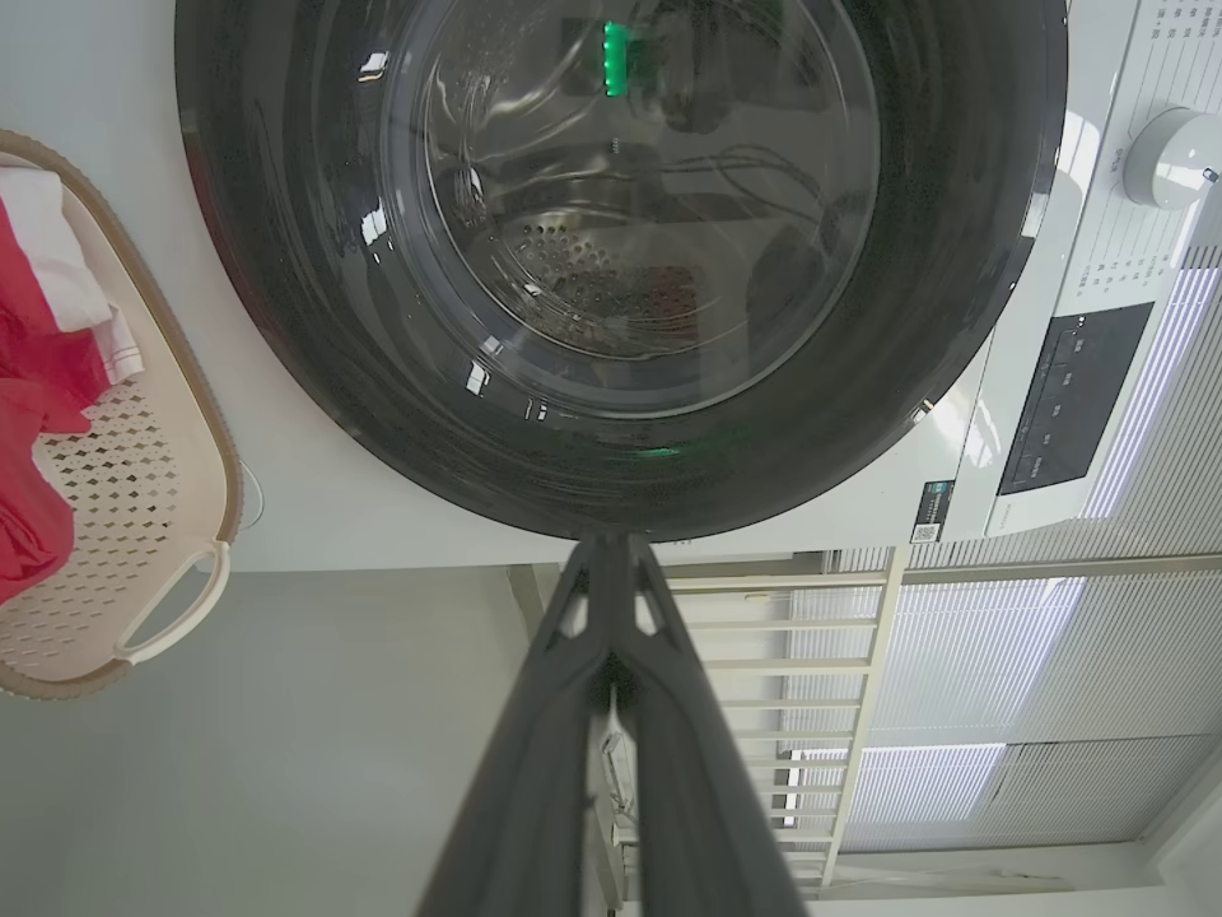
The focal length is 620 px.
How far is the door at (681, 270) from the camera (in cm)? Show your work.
Actual span ~ 47.7 cm
Edges: (228, 270), (1021, 270)
Span in pixels = 1021 - 228 = 793 px
Distance = focal length * actual span / span in pixels = 620 * 47.7 / 793 = 37.3 cm
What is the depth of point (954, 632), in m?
2.081
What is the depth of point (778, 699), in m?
2.264
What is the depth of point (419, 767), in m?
1.093
